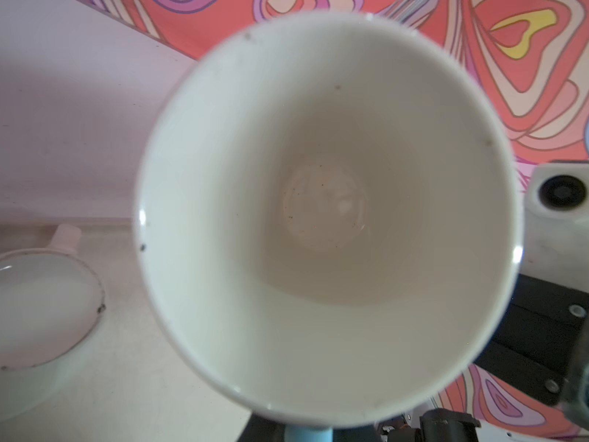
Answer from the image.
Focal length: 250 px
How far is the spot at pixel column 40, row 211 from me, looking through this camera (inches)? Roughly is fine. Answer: 9 in
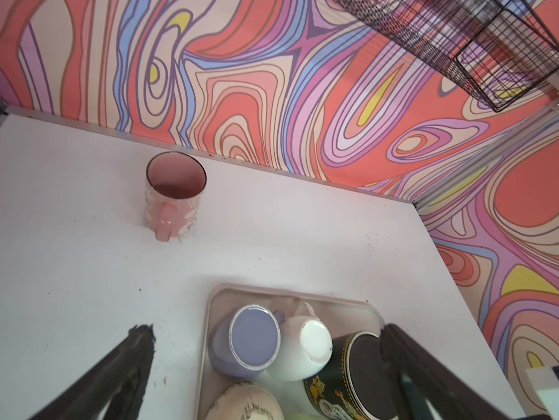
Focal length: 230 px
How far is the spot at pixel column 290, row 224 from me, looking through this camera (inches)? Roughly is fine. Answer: 22 in
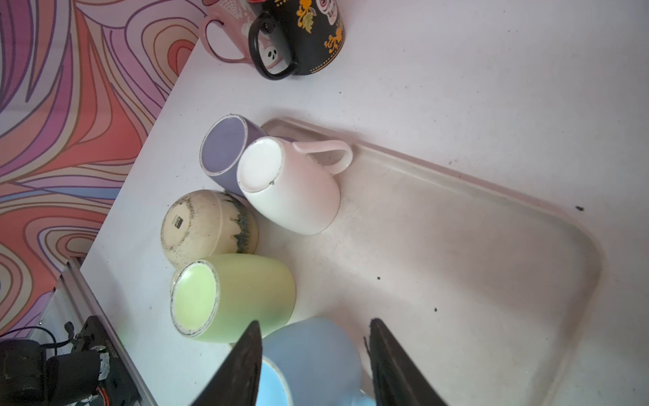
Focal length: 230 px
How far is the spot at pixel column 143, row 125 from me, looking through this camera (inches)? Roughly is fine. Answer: 23 in
